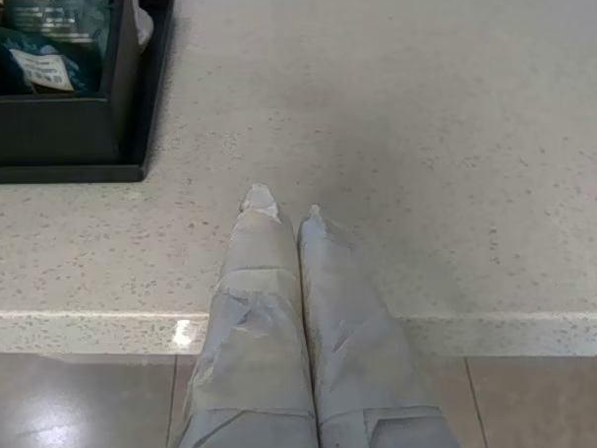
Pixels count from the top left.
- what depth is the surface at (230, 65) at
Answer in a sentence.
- It's about 49.7 cm away.
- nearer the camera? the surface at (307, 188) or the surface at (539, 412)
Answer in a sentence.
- The surface at (307, 188) is nearer the lens.
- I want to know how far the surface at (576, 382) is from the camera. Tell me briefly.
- Looks like 136.9 cm.
